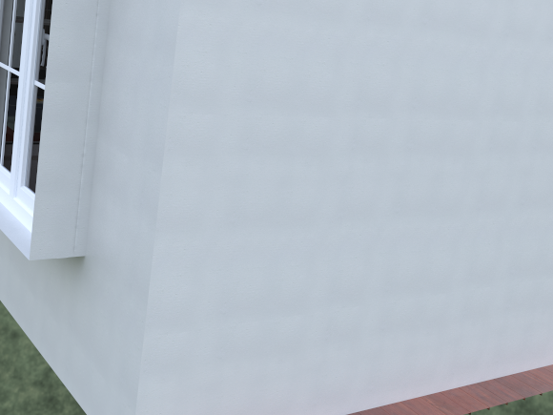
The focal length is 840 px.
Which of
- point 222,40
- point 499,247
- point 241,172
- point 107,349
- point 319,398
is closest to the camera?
point 222,40

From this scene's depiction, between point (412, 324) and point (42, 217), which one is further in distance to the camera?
point (412, 324)

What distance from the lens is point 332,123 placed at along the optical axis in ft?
12.5

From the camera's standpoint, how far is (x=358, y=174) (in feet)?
13.0

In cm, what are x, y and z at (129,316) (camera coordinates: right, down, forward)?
(-62, 45, 371)

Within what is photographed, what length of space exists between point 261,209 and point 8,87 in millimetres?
1926

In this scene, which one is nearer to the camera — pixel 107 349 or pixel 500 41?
pixel 107 349

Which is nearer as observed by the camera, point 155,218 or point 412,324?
point 155,218

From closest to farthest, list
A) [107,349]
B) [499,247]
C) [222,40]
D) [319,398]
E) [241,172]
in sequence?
[222,40], [241,172], [107,349], [319,398], [499,247]

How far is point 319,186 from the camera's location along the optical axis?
12.7ft

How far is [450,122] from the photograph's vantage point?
4212mm

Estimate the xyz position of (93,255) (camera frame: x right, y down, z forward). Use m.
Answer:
(-0.84, 0.22, 4.03)

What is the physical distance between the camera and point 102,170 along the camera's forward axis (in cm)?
392

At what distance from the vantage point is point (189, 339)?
3.72 metres

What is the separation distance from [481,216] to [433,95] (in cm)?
80

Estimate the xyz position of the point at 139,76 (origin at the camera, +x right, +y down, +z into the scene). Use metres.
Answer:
(-0.58, -0.55, 3.57)

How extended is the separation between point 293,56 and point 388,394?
6.29ft

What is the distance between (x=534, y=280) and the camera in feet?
16.2

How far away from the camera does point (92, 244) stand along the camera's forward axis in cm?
405

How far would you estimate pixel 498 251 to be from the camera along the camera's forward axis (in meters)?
4.68

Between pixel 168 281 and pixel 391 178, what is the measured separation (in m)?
1.21

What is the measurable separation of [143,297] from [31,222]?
3.47 feet

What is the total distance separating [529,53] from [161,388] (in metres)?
2.51
